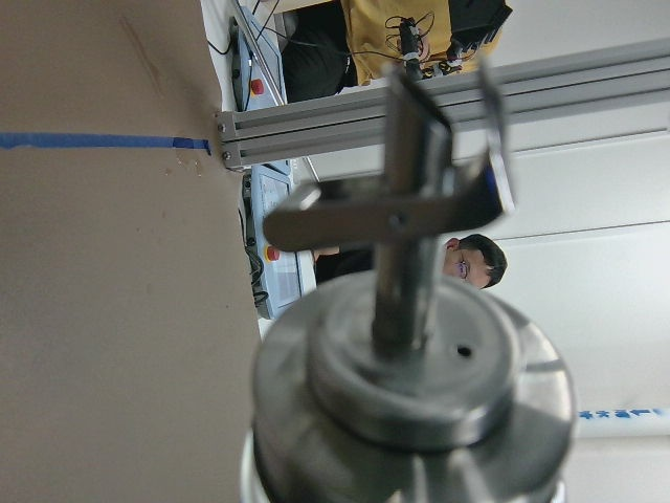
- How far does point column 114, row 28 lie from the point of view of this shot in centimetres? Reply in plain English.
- From where the picture was taken, point column 114, row 28 is about 40.9 cm away.
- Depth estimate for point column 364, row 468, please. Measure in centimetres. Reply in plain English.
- The camera's distance to point column 364, row 468 comes out to 11.9 cm.
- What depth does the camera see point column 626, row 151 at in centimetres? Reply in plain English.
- The camera's distance to point column 626, row 151 comes out to 230.5 cm.
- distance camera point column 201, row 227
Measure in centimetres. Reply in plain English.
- As far as I can tell, point column 201, row 227 is 52.2 cm from the camera.
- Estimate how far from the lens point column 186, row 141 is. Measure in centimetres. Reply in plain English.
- Point column 186, row 141 sits 50.8 cm from the camera.
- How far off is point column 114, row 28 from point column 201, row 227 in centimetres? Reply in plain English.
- The distance separating point column 201, row 227 and point column 114, row 28 is roughly 20.3 cm.
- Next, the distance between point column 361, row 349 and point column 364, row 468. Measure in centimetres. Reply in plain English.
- In the real scene, point column 361, row 349 and point column 364, row 468 are separated by 3.2 cm, point to point.
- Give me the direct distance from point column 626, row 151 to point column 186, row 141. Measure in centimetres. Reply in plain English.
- Point column 626, row 151 and point column 186, row 141 are 239.5 cm apart.
